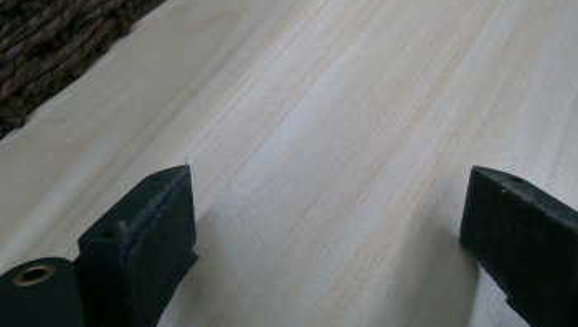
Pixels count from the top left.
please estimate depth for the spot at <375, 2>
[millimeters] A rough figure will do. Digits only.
152
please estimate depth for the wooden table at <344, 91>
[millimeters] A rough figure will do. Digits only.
129
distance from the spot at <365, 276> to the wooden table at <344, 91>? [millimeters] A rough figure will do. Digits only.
65
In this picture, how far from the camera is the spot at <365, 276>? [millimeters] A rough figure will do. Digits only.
98
